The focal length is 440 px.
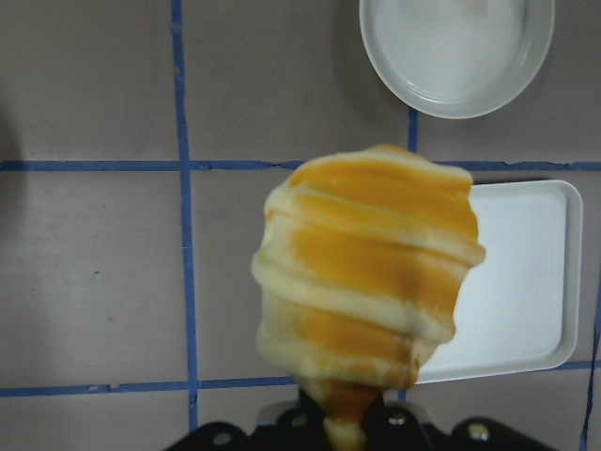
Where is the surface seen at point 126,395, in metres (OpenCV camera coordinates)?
(-0.192, 0.185, 0.476)

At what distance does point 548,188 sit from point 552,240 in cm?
6.0

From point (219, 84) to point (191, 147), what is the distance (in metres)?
0.07

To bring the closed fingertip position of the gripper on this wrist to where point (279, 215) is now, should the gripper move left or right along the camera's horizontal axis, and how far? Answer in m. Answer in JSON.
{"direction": "left", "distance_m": 0.019}

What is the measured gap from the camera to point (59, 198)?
1.430ft

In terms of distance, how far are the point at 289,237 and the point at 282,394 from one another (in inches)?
15.92

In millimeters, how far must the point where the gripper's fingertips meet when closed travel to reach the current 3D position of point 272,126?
329

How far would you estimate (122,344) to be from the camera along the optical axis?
0.47 metres

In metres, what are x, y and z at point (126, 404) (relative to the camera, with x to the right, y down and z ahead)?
(-0.193, 0.196, 0.477)

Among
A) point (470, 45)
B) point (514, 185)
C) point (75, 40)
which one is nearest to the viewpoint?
point (75, 40)

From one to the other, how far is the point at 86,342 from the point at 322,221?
0.42m

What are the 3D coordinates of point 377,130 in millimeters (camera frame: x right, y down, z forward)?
(79, -100, 457)

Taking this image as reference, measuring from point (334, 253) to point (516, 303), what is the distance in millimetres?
448

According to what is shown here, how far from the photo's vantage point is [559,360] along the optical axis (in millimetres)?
516

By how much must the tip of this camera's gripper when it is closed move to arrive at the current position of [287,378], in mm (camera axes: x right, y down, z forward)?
(-28, 114, 331)

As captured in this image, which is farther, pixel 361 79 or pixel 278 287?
pixel 361 79

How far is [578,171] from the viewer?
1.596 feet

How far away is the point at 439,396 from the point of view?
20.17 inches

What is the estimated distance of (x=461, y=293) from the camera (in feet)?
1.62

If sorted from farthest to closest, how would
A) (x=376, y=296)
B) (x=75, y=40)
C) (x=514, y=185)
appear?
(x=514, y=185) → (x=75, y=40) → (x=376, y=296)

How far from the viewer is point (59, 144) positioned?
427mm

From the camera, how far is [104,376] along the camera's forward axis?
470 mm

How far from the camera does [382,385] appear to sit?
12.7 centimetres

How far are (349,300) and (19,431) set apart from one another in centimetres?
51.2

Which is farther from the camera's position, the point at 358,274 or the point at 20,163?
the point at 20,163

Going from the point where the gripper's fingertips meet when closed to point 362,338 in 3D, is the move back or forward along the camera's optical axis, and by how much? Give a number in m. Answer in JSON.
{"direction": "back", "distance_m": 0.033}
